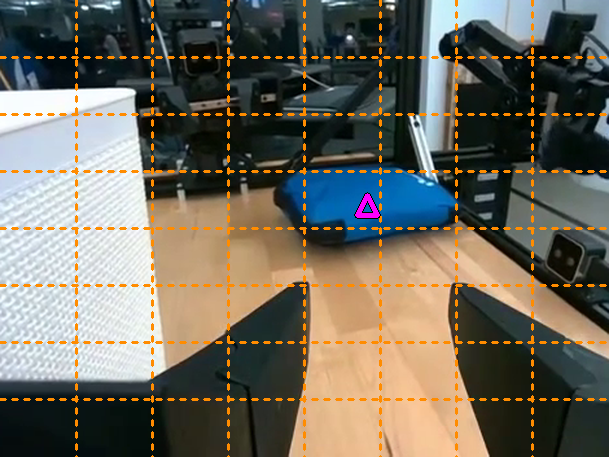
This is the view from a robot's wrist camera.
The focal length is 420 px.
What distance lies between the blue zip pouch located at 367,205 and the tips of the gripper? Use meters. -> 0.428
